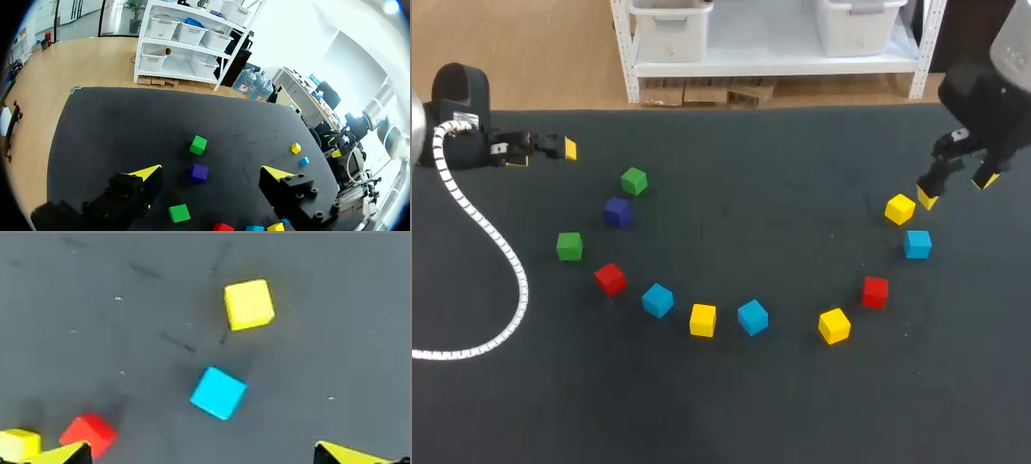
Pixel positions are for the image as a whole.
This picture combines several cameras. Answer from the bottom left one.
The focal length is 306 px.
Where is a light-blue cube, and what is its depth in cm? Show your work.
Pixel: (220, 392)
Edge pixels: (197, 382), (237, 405)
Apparent span = √((237 - 197)² + (405 - 382)²) = 46 px
Physical span ≈ 3.4 cm
Depth = focal length × physical span / apparent span = 306 × 3.4 / 46 = 22.6 cm
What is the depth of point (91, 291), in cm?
27.1
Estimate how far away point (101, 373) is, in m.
0.258
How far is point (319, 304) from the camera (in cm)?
25.9
